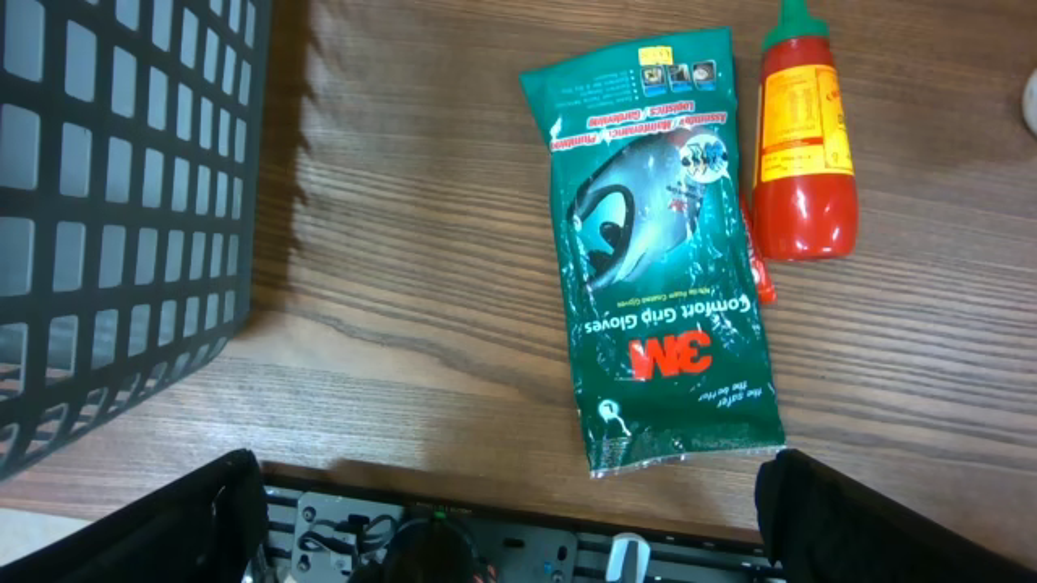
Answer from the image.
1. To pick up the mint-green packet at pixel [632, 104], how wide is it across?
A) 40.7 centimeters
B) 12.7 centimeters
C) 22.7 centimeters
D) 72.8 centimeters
B) 12.7 centimeters
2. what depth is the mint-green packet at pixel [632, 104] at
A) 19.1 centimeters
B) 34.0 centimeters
B) 34.0 centimeters
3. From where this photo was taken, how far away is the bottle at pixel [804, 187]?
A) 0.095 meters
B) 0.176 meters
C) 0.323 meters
C) 0.323 meters
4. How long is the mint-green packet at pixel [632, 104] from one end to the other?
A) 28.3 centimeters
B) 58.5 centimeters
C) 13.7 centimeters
A) 28.3 centimeters
